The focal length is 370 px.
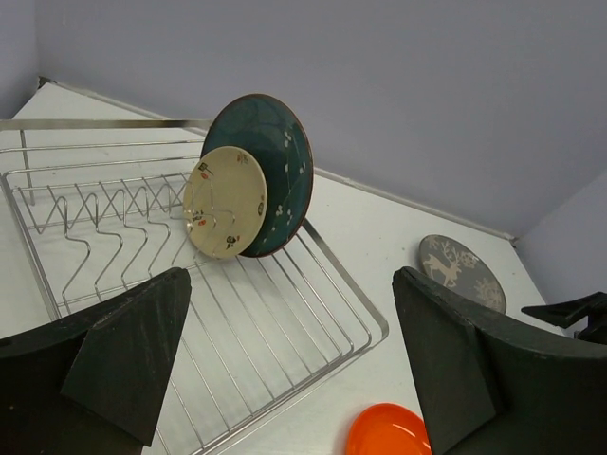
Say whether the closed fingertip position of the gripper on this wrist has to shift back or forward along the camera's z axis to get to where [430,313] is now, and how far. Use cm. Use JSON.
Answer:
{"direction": "back", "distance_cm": 4.0}

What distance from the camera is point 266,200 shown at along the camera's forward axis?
18.06 inches

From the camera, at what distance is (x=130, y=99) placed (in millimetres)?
690

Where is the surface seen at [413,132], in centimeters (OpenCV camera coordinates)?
(22.4, -21.1, 77.5)

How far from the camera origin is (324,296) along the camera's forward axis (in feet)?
1.876

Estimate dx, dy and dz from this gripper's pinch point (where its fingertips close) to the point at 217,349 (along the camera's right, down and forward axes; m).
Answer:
(-0.098, 0.121, 0.286)

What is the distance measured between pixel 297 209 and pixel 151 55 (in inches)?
16.76

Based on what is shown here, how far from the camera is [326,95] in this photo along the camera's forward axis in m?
0.705

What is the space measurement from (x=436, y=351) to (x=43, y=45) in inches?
30.66

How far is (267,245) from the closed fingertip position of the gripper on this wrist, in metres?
0.329

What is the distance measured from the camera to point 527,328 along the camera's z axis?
8.4 cm

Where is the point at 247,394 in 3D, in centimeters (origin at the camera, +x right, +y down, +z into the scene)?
(-6.7, 18.2, 41.6)

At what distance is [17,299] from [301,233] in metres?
0.400

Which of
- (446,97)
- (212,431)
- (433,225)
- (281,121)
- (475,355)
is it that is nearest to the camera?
(475,355)

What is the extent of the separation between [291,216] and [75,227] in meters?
0.274

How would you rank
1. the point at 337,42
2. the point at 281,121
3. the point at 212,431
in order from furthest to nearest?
the point at 337,42 → the point at 281,121 → the point at 212,431

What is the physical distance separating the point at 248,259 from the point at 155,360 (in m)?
0.440

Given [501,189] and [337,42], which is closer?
[337,42]

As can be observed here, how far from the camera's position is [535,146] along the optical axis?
815mm

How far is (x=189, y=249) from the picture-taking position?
20.29 inches

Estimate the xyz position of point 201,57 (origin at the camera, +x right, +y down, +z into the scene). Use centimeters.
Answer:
(-18.2, -30.6, 64.2)

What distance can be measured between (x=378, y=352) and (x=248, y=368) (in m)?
0.208

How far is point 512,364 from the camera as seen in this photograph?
66 mm

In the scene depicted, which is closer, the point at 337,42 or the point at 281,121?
the point at 281,121

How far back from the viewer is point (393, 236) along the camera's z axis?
76.5 centimetres

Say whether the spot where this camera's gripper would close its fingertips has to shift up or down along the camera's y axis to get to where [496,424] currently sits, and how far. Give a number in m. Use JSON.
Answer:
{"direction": "down", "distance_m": 0.022}

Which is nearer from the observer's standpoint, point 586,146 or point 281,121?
point 281,121
